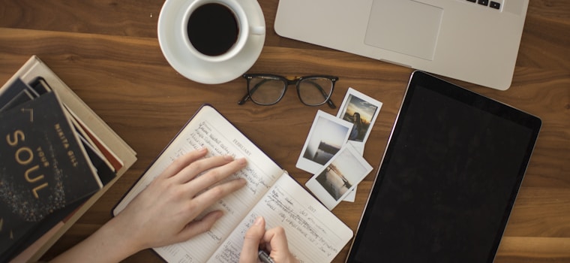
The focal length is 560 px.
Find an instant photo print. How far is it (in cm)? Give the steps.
Pixel: (339, 176)
Endpoints: (317, 198), (360, 155)
Size in the image = √((360 - 317)² + (198 - 155)²) = 61 px
True size ≈ 8.9 cm
Distance = focal length × true size / size in the image = 560 × 8.9 / 61 = 81.7 cm
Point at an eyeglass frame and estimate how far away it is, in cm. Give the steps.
Pixel: (286, 86)
Endpoints: (247, 87), (334, 89)
Size in the image = √((334 - 247)² + (89 - 87)²) = 87 px
True size ≈ 12.5 cm
Distance = focal length × true size / size in the image = 560 × 12.5 / 87 = 80.5 cm
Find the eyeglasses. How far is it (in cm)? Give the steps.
Pixel: (279, 86)
Endpoints: (247, 88), (332, 89)
Size in the image = √((332 - 247)² + (89 - 88)²) = 85 px
True size ≈ 12.3 cm
Distance = focal length × true size / size in the image = 560 × 12.3 / 85 = 81.0 cm
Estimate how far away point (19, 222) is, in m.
0.670
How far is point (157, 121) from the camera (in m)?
0.789
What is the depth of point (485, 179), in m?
0.858
